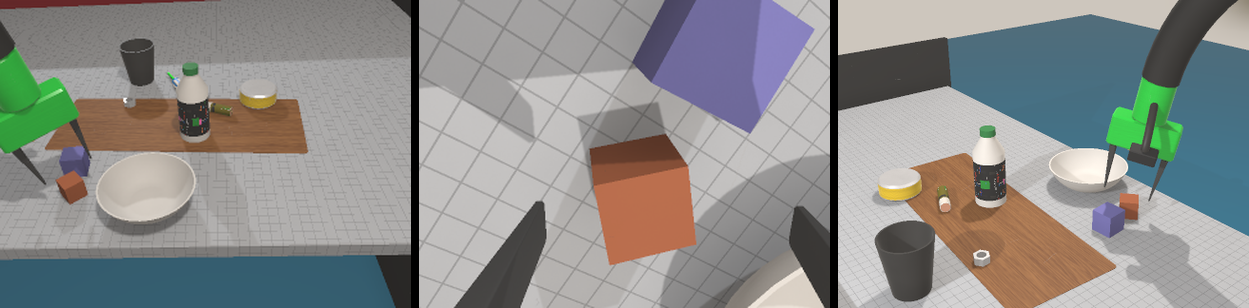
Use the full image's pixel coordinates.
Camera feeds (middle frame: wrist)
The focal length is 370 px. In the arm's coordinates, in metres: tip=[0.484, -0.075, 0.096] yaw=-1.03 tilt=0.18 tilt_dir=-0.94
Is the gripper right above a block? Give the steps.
Block: at (642, 198)
Spot straight below the gripper: (659, 197)
Gap right in the picture ~ -0.006 m
Gap up in the picture ~ 0.000 m
Picture right, in the arm's axes = (cos(yaw), sin(yaw)) = (cos(-1.03), sin(-1.03)) = (0.515, -0.857)
Picture up, in the arm's axes = (-sin(yaw), cos(yaw)) = (0.857, 0.515)
Move = gap right * picture right + gap up * picture up = -0.006 * (0.515, -0.857) + 0.000 * (0.857, 0.515) = (-0.003, 0.005) m
Target = tip + move = (0.484, -0.075) + (-0.003, 0.005) = (0.481, -0.070) m
Length of the move = sqrt((-0.003)**2 + 0.005**2) = 0.006 m
Lined up (within 0.02 m)? 0.006 < 0.02, so yes
